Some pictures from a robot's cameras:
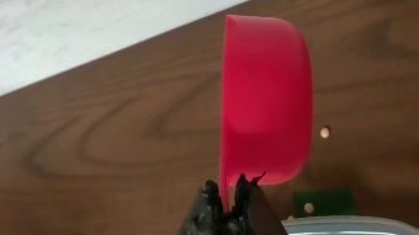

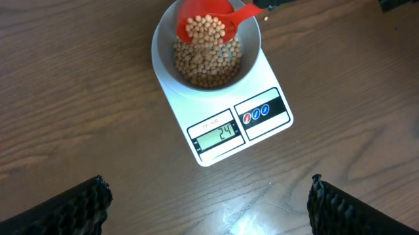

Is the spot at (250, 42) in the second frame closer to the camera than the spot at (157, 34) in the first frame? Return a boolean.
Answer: true
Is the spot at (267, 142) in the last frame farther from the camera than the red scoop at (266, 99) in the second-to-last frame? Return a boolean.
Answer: true
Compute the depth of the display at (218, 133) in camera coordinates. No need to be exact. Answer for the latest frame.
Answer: 12in
